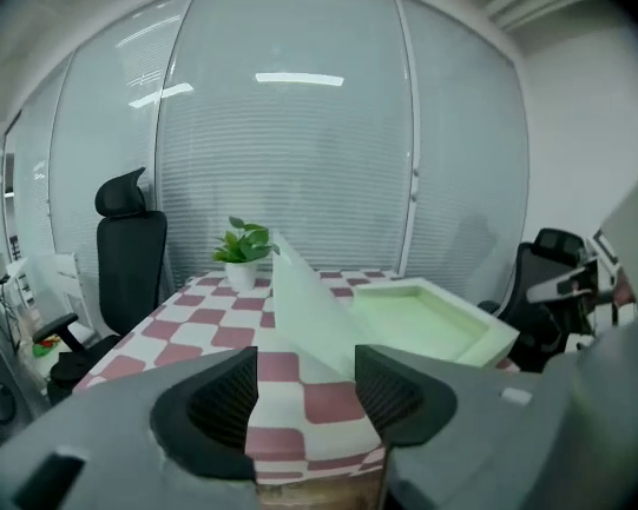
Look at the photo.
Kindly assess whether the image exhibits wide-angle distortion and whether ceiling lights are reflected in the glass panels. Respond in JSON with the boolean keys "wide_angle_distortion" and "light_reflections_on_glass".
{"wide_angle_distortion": true, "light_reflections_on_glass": true}

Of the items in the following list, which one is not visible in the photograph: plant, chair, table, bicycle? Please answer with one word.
Bicycle

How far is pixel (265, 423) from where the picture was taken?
0.17 m.

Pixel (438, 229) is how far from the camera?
0.78 m.

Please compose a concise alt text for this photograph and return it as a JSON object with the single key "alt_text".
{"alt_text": "Wide-angle view past two dark gripper fingers towards a checked tablecloth bearing a potted plant and an open pale box, with office chairs and frosted glass panels behind."}

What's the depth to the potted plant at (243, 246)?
0.46 m.

